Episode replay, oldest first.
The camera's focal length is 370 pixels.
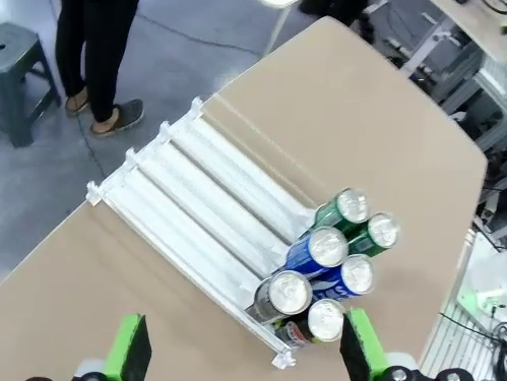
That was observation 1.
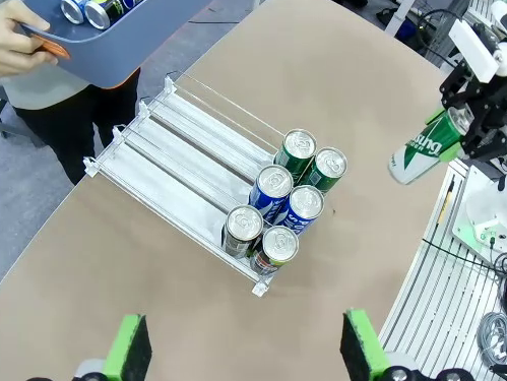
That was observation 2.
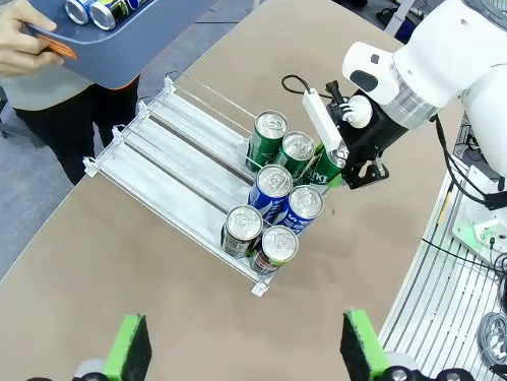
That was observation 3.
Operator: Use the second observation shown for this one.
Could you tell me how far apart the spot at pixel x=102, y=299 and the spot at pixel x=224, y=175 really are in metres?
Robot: 0.301 m
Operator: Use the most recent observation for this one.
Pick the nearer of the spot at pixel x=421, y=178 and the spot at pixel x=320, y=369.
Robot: the spot at pixel x=320, y=369
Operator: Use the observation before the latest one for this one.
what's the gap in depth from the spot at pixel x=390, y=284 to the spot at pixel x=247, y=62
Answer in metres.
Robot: 0.144 m
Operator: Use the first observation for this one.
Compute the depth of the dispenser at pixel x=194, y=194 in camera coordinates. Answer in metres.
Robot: 0.555 m
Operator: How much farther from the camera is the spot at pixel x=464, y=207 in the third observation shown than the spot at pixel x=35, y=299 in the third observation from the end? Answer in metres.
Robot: 0.455 m
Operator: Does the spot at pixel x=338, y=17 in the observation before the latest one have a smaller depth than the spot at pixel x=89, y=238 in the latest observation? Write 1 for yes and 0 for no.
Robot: 0
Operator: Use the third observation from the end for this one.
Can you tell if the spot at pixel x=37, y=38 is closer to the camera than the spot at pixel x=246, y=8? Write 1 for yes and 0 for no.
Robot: 1
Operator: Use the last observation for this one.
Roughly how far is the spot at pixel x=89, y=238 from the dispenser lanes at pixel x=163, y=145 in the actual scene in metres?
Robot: 0.215 m
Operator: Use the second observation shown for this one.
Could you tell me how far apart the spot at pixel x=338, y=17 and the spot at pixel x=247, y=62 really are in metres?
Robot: 0.327 m
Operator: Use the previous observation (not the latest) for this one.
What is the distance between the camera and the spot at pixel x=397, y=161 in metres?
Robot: 0.506 m
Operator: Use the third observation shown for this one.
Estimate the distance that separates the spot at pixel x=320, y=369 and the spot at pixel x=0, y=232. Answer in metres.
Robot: 1.478 m
